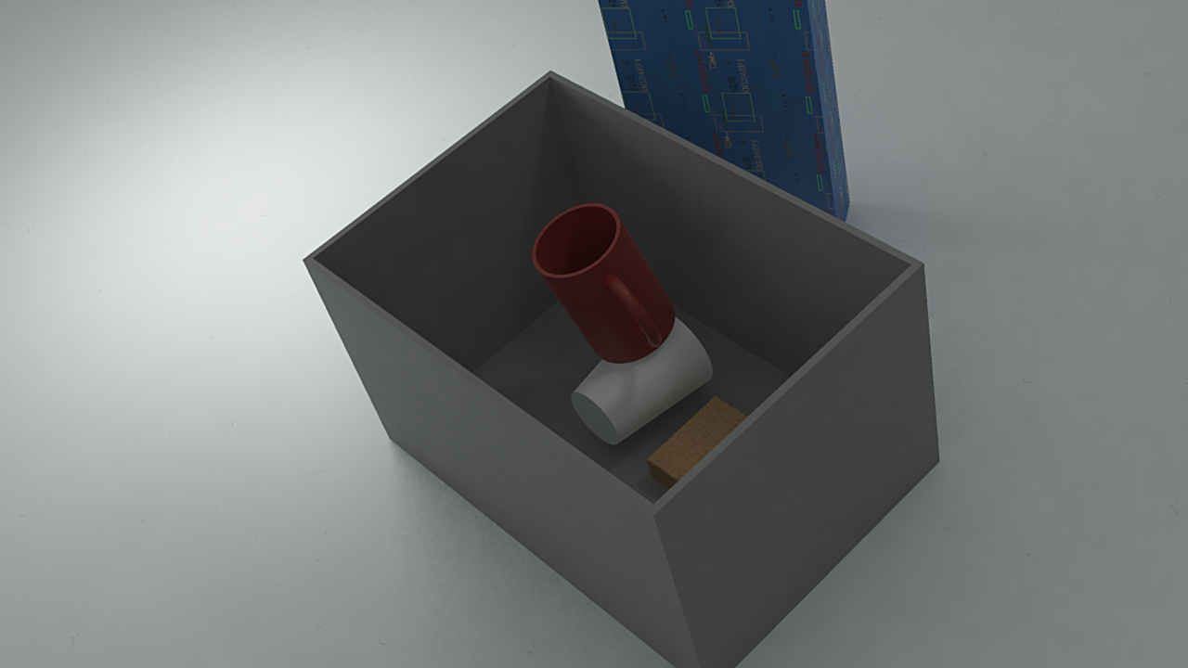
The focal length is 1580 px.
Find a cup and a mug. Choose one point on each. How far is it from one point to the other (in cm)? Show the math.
Cup: at (641, 386), depth ≈ 124.3 cm
Mug: at (606, 289), depth ≈ 118.5 cm
Gap in the image plane ≈ 8.0 cm
Depth gap = 124.3 − 118.5 = 5.8 cm
Distance = √(gap in the image plane² + depth gap²) = √(8.0² + 5.8²) = 9.9 cm
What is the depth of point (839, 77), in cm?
154.5
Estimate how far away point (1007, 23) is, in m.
1.547
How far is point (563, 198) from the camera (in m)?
1.358
